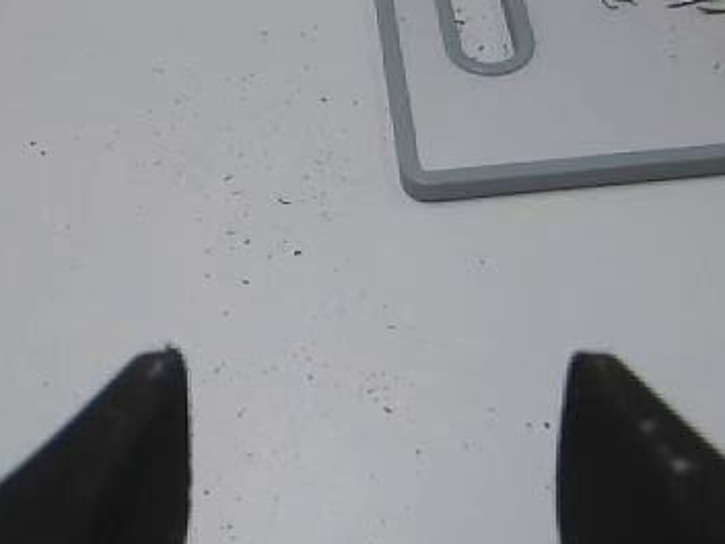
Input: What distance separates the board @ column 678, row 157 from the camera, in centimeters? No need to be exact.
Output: 40
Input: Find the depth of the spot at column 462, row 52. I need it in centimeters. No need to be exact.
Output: 44
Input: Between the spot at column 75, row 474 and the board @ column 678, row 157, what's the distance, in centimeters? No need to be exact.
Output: 35
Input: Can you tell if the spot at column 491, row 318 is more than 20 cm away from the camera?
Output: yes
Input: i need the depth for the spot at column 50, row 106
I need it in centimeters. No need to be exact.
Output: 44
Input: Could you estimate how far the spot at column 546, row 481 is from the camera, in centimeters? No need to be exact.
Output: 34
